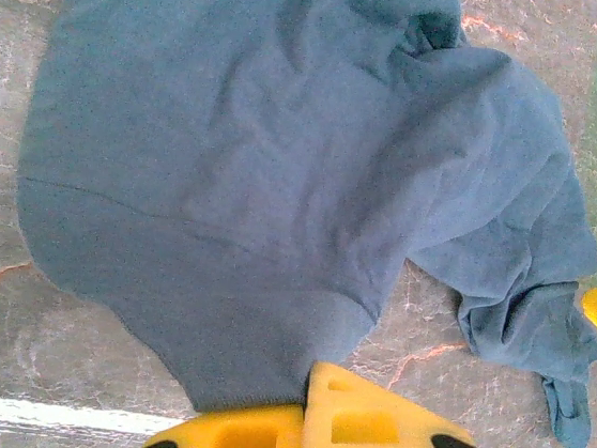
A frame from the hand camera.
[INFO] Distance (the cloth at (x=253, y=189), point (x=534, y=31)) (millimeters): 325
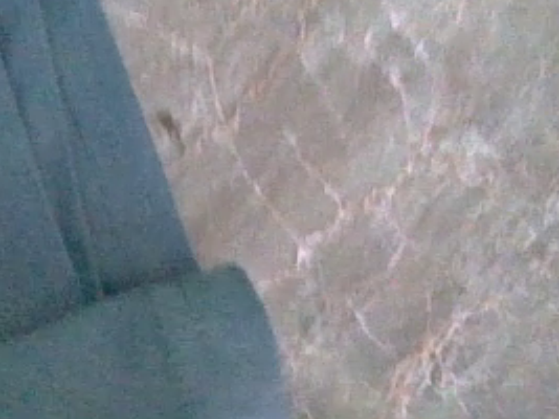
[INFO] Distance (point (x=289, y=78), point (x=166, y=170)) (millimeters): 30
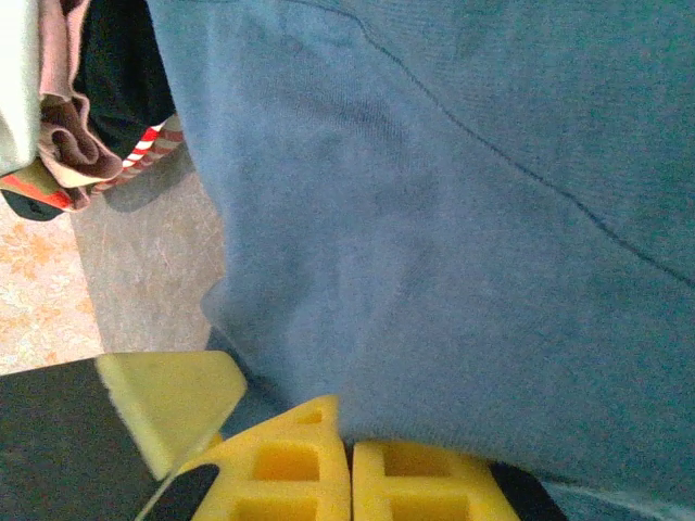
[INFO] Distance (point (x=608, y=439), the shirt at (x=456, y=217)) (millimeters): 50
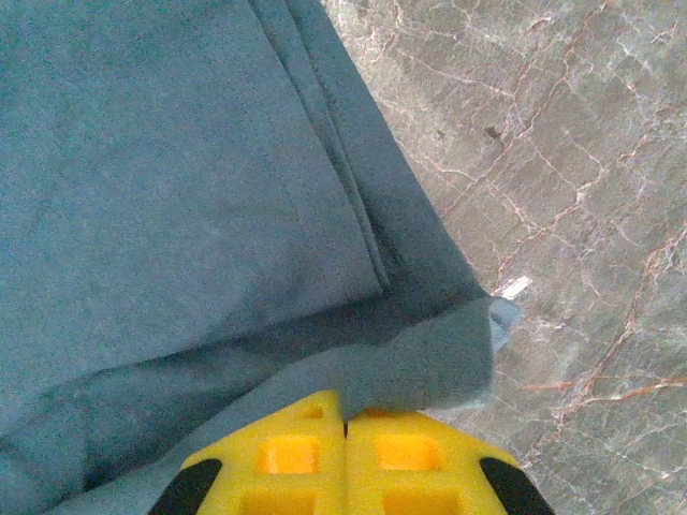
[INFO] Distance (point (x=560, y=164), the blue cloth at (x=184, y=193)) (millimeters): 132
